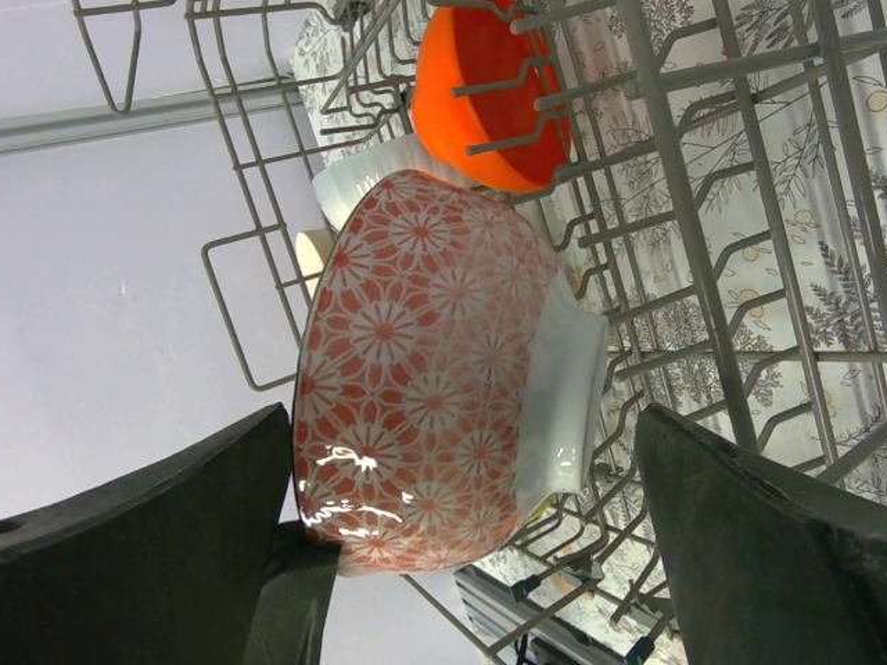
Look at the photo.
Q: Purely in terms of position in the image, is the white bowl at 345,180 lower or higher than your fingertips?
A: In the image, the white bowl at 345,180 appears higher than the fingertips.
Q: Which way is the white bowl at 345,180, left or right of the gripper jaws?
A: Left, no doubt.
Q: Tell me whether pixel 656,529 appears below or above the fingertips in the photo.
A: Pixel 656,529 appears below the fingertips in the photo.
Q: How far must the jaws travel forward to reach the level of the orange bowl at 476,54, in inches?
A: 7.9 in more.
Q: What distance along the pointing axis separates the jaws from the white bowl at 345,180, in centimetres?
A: 22.7 cm.
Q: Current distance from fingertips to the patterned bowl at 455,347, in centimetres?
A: About 2.6 cm.
